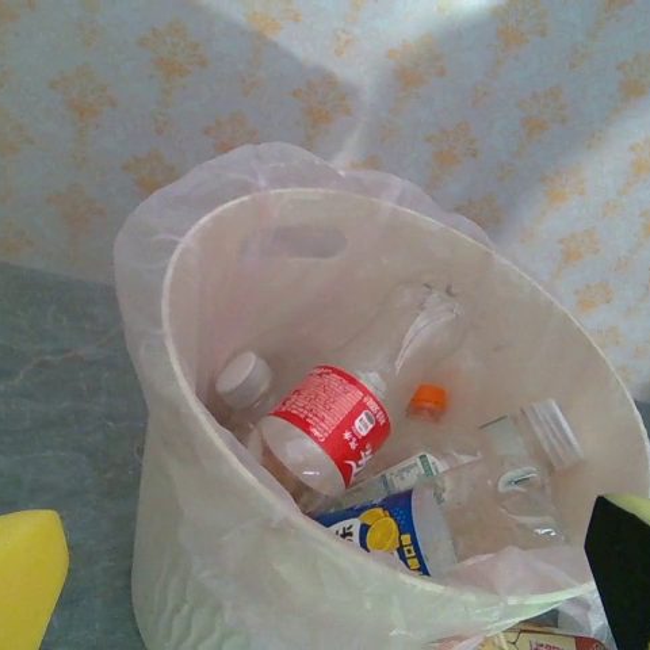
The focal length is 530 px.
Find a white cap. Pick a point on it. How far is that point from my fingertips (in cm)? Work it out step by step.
Where the fingertips would meet: at (323, 523), depth ≈ 9.4 cm
White cap: at (244, 379), depth ≈ 37.6 cm
Ahead = object depth − fingertip depth = 37.6 − 9.4 = 28.2 cm
Right of the fingertips ≈ -5.2 cm
Down from the fingertips ≈ 0.3 cm
Straight-line distance = √(ahead² + right² + down²) = √(28.2² + (-5.2)² + 0.3²) = 28.7 cm
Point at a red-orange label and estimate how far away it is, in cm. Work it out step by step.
Pixel: (331, 406)
Edges: (301, 383), (374, 453)
Size in pixels = √((374 − 301)² + (453 − 383)²) = 101 px
Actual size ≈ 5.6 cm
Distance = focal length × actual size ÷ size in pixels = 530 × 5.6 ÷ 101 = 29.4 cm
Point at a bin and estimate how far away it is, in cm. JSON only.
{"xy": [234, 572], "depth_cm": 18.7}
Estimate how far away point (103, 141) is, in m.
0.523
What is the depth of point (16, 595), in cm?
8.2
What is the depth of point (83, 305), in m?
0.603
